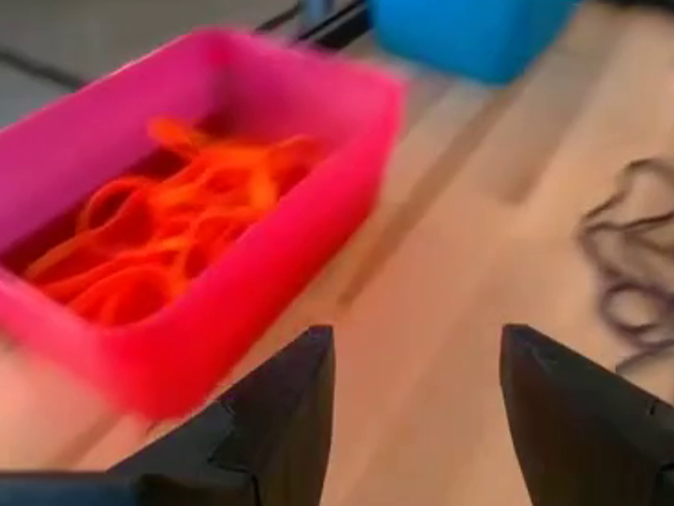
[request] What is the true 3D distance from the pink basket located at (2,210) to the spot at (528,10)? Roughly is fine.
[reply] Around 32 cm.
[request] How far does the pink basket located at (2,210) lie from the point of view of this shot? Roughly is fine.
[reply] It's roughly 26 cm from the lens.
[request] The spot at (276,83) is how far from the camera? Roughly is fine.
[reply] The camera is 32 cm from the spot at (276,83).
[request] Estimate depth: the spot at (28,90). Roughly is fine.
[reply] Somewhere near 213 cm.
